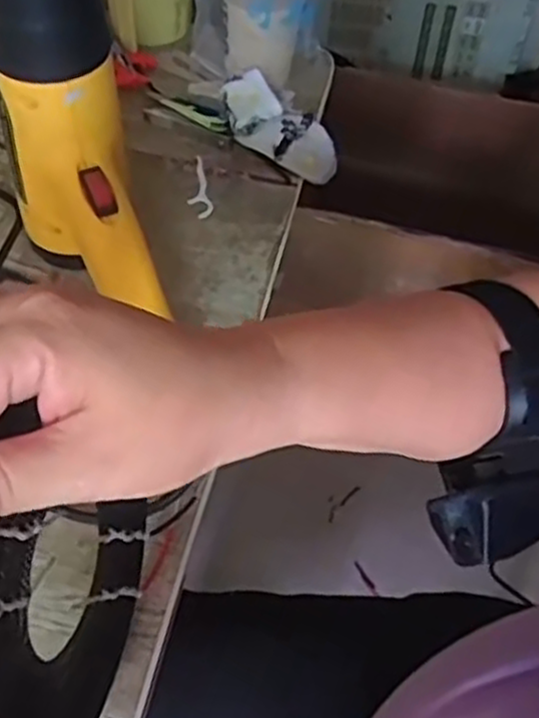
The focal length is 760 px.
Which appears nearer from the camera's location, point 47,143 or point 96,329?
point 96,329

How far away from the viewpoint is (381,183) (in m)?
1.229

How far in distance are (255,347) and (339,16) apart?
134.9 cm

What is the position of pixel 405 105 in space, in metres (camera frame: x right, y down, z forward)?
(0.196, -0.369, 1.099)

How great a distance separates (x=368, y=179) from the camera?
4.022ft

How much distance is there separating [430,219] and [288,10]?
2.435ft

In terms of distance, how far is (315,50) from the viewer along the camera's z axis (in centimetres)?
63.2

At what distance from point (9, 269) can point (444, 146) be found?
816 millimetres

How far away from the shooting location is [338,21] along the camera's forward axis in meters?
1.427

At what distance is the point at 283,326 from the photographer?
259 millimetres

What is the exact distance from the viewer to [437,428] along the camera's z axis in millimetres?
288

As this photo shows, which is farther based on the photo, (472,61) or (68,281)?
(472,61)

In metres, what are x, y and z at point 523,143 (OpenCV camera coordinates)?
(0.364, -0.313, 1.111)

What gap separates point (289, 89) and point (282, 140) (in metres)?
0.089

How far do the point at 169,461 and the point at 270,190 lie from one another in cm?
38.3

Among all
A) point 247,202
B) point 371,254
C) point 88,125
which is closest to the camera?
point 88,125

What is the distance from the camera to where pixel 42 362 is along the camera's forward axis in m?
0.207

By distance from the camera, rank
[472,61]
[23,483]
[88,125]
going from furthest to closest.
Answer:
[472,61] → [88,125] → [23,483]

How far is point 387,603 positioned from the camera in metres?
0.570

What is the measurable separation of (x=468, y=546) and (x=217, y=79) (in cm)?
46.3

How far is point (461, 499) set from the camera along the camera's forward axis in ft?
1.019

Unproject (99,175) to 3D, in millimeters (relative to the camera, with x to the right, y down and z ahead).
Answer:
(-97, -105, 422)
